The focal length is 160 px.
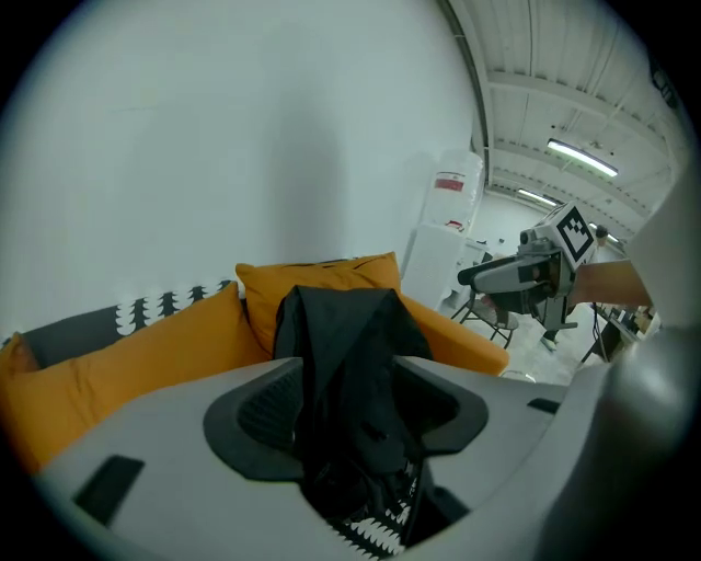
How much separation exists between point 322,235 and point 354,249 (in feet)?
0.624

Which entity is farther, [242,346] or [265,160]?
[265,160]

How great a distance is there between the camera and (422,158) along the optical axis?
841mm

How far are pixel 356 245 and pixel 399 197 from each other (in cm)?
38.8

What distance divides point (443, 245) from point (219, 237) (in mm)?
1079

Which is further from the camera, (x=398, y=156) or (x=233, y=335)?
(x=398, y=156)

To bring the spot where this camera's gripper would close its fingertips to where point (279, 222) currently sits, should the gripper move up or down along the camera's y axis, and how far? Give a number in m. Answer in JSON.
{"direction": "up", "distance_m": 0.213}

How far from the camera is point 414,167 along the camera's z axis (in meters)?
0.821

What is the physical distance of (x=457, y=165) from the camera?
2.620ft

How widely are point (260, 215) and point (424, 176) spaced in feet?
3.396

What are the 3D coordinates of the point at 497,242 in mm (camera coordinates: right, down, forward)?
(4577, -1145, 4170)

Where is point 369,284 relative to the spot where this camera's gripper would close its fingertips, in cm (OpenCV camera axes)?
(4.3, -3.8, 36.8)

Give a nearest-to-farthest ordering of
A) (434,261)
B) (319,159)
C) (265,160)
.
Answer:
(265,160) → (319,159) → (434,261)

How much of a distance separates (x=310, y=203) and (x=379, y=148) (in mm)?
405

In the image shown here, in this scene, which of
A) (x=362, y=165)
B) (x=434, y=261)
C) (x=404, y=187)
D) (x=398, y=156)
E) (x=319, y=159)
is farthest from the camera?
(x=434, y=261)

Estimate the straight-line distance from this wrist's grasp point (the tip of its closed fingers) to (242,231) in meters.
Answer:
0.427

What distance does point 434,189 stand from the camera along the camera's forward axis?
3.123 feet

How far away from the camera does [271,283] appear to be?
0.938 feet

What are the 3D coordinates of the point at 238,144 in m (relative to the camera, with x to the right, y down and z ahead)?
(-0.263, -0.312, 0.273)

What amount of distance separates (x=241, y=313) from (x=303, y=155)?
0.443 m

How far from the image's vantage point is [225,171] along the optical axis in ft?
0.927

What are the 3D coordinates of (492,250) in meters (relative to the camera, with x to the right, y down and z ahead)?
(4.474, -0.917, 4.337)

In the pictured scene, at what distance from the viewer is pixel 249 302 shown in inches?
10.95

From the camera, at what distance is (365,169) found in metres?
0.578

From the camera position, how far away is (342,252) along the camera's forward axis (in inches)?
26.27

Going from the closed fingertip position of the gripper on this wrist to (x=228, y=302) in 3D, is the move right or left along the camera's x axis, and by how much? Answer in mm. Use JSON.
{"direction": "left", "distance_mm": 241}

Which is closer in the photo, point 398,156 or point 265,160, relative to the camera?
point 265,160
